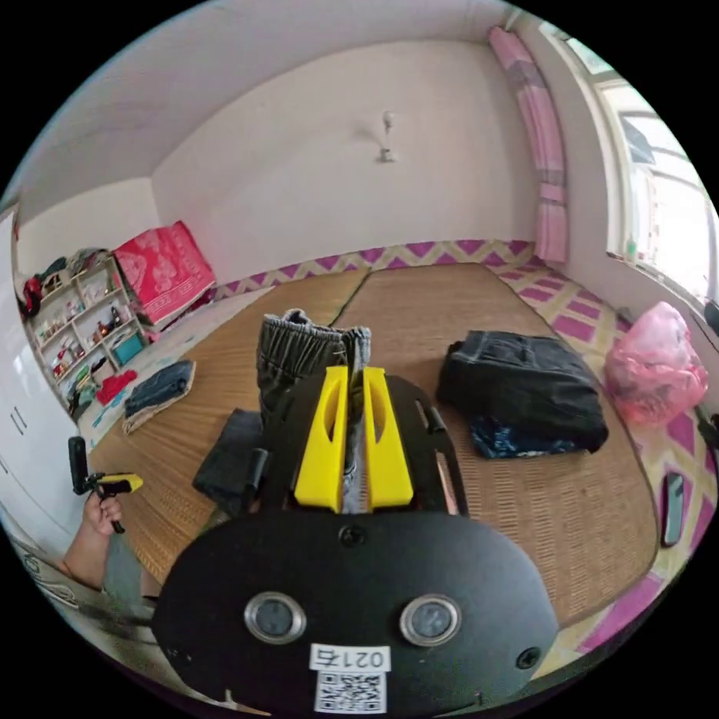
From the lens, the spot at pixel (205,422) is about fifty-nine centimetres away.
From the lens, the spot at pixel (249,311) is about one hundred fifty-two centimetres away.
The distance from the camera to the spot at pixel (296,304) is one hundred thirty-seven centimetres.
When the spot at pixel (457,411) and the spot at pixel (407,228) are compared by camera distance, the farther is the spot at pixel (407,228).
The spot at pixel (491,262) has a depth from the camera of one hundred fifty-four centimetres.
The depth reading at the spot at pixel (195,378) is eighty-four centimetres.
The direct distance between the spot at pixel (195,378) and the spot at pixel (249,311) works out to eighty-one centimetres.
